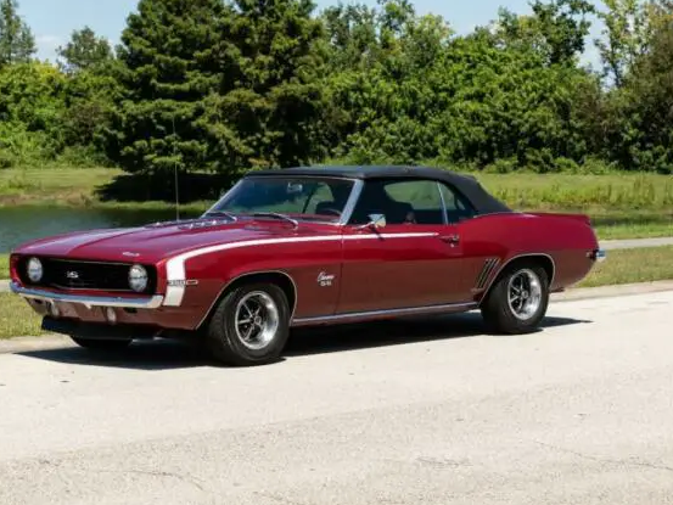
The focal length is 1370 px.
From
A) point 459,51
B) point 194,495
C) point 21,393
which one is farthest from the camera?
point 459,51

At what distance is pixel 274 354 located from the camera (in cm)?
1011

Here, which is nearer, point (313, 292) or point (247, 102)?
point (313, 292)

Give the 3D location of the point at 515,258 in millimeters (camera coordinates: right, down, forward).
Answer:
(1545, 53, 11882)

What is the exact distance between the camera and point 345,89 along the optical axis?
6965cm

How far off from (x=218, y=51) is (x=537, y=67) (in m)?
19.6

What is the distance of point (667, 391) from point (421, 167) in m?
3.76

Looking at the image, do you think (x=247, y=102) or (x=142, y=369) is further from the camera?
(x=247, y=102)

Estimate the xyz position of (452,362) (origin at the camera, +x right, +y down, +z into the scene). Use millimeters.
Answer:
(880, 834, 10465)

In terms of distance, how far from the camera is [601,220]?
3792 centimetres

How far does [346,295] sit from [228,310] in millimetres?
1127

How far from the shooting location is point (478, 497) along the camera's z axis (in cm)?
636

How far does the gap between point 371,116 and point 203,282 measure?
196 ft

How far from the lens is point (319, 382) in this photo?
30.9 feet

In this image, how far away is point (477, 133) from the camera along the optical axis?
213 feet

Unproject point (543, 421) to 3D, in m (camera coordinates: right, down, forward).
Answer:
(1.22, 1.00, 8.13)

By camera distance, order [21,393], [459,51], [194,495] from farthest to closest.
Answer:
[459,51] > [21,393] > [194,495]

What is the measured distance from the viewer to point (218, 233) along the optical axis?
1011 centimetres

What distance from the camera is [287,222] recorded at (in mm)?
10699

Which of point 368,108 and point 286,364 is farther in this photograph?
point 368,108

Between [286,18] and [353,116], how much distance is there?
399 inches

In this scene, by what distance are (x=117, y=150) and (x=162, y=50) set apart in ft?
16.2

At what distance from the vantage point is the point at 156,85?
60344mm
